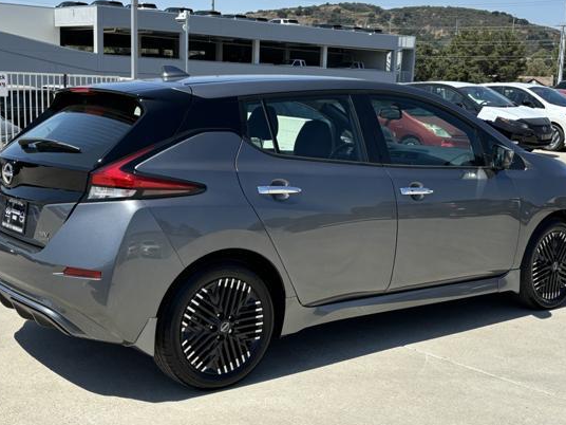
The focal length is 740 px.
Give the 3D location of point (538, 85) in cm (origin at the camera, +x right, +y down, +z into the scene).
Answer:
(731, -365, 2109)

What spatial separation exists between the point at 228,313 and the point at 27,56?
4679 centimetres

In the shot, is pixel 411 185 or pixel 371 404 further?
pixel 411 185

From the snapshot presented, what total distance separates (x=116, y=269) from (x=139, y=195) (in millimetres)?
391

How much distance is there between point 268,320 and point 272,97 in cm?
131

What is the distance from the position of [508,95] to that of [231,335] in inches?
685

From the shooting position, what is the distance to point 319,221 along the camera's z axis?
430cm

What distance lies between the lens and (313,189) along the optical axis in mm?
4309

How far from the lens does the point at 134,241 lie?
369 cm

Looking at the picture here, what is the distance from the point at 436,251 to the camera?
16.2 feet

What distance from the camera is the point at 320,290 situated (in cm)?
442

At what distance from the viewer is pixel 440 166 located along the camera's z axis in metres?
5.05

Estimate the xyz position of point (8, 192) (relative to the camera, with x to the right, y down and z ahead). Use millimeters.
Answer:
(-1581, -113, 4261)

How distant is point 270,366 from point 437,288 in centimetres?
132

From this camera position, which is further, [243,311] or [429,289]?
[429,289]

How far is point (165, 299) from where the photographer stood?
3.88 metres

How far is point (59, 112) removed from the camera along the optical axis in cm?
453

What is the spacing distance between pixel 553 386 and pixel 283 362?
164 centimetres

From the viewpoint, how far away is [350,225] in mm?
4445

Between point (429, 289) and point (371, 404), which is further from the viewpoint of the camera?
point (429, 289)

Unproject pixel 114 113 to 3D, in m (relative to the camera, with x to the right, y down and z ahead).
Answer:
(-0.93, -0.55, 4.09)
